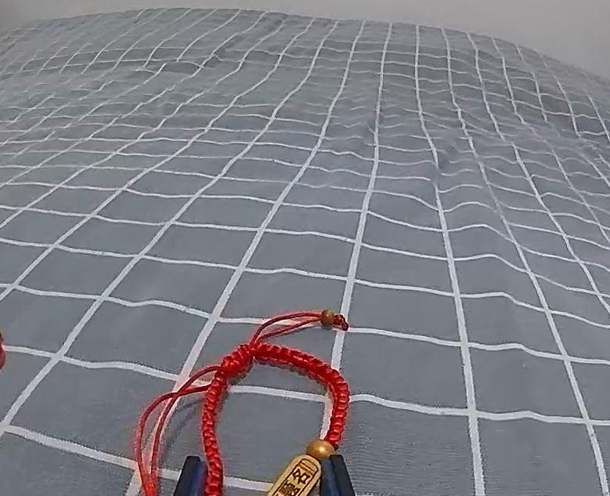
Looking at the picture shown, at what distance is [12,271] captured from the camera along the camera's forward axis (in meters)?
0.204

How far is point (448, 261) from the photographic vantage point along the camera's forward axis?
0.806 ft

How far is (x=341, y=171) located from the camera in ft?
1.142

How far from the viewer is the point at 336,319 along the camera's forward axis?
7.35 inches

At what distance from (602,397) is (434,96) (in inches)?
20.31

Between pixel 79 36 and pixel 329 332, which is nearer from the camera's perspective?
pixel 329 332

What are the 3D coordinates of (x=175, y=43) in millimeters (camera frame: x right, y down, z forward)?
(-203, -348, 731)

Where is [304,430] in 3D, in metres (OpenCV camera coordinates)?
(0.000, 0.055, 0.138)

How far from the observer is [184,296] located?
7.76 inches

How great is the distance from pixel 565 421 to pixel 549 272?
0.125 meters

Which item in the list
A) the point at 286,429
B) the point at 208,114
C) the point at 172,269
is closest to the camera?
the point at 286,429

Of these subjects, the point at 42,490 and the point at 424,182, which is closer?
the point at 42,490

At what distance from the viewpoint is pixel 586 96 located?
0.693 m

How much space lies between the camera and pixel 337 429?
0.441ft

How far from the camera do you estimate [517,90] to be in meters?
0.673

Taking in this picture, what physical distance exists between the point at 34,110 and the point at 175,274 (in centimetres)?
42.7

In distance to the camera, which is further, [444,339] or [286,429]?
[444,339]

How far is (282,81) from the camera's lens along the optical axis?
1.944ft

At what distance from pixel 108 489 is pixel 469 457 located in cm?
10.8

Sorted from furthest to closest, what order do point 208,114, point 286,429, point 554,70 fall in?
point 554,70 → point 208,114 → point 286,429

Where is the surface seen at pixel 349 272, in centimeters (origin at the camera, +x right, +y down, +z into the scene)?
(2.1, 1.1, 22.5)

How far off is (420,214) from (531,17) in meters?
0.801

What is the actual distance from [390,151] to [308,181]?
0.114m
